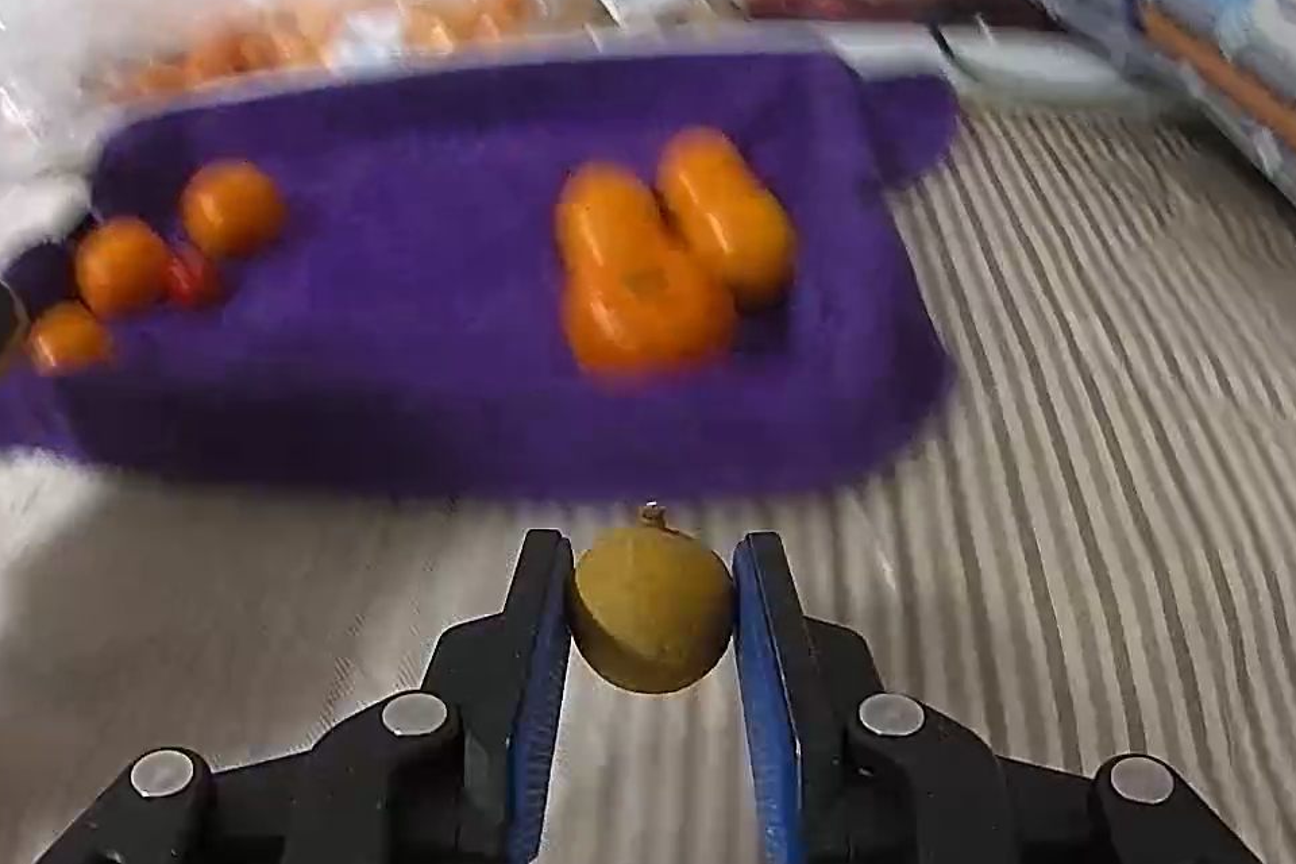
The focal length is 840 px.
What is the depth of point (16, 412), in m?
0.229
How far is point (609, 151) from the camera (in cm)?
32.5
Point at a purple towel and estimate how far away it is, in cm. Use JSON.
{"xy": [826, 380], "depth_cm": 18.0}
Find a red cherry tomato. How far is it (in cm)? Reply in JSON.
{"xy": [189, 276], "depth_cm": 27.9}
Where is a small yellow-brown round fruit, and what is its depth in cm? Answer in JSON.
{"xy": [654, 593], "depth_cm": 10.4}
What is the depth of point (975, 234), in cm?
27.6
